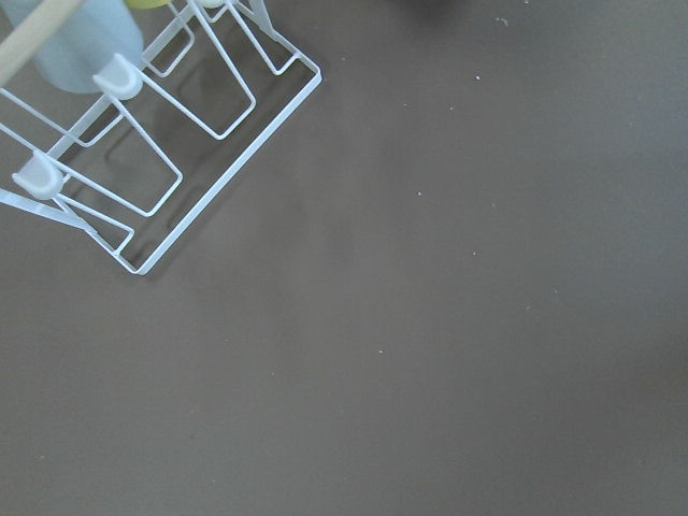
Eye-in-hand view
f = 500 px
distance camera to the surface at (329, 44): 0.43 metres
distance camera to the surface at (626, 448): 0.38 metres
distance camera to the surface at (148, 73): 0.44 metres
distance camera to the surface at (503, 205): 0.41 metres
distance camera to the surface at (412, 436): 0.39 metres
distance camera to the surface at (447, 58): 0.42 metres
